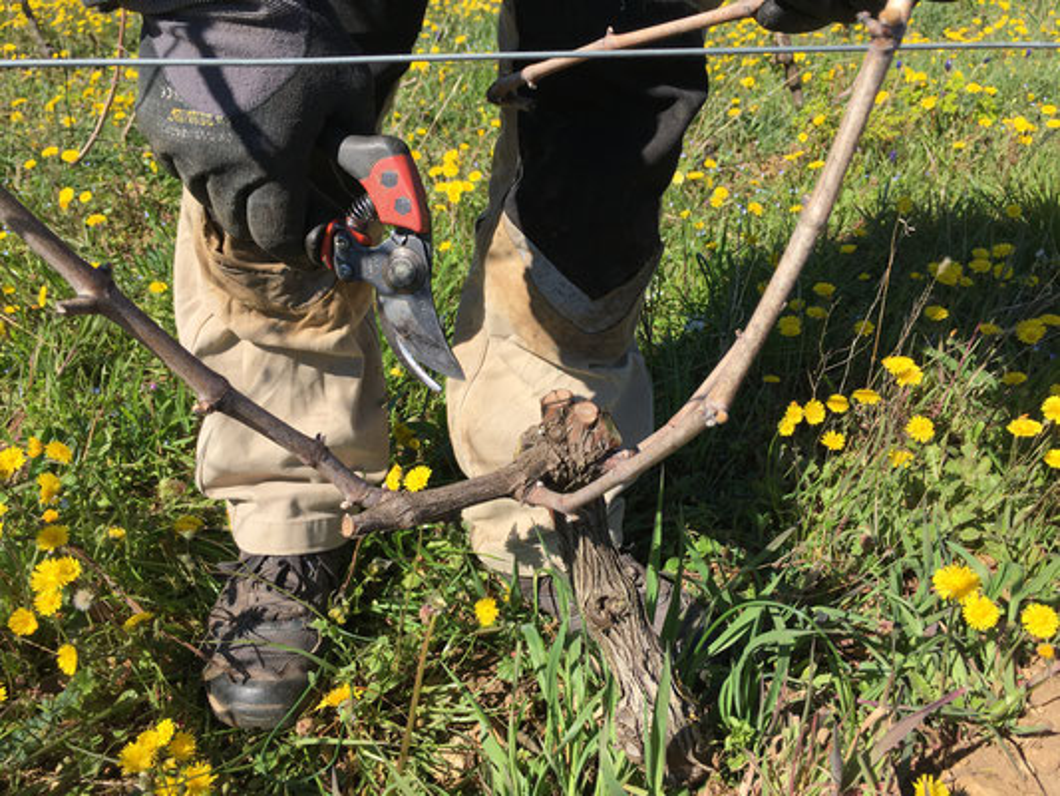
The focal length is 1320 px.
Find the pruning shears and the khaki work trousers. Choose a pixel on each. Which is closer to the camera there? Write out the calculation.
Pruning shears: at (392, 253), depth ≈ 92.8 cm
Khaki work trousers: at (349, 387), depth ≈ 121.5 cm
Compare the depths: 92.8 < 121.5
Closer to the camera: pruning shears
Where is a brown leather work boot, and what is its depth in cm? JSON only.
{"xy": [267, 635], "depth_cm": 114.5}
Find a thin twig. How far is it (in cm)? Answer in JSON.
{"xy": [416, 691], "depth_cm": 94.5}
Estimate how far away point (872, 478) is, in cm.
121.2
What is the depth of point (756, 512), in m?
1.27
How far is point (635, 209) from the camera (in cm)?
117.5
